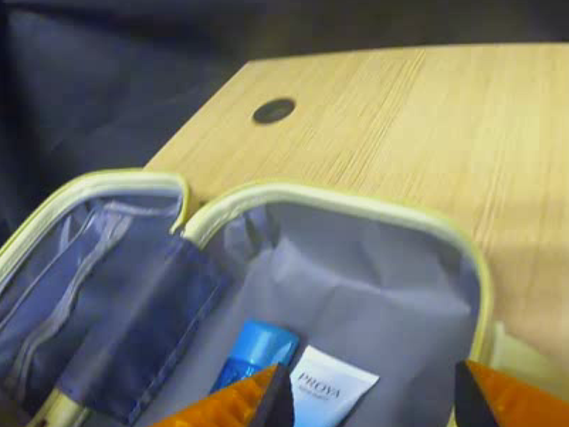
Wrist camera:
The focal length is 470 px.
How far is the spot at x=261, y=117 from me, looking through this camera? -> 0.527 metres or so.
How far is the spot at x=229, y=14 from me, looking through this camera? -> 0.533 metres or so.
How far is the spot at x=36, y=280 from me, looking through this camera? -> 0.401 metres or so.
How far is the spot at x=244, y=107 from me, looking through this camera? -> 0.560 metres or so.
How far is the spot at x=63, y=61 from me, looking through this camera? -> 0.689 metres or so.
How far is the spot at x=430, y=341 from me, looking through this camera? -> 0.247 metres or so.
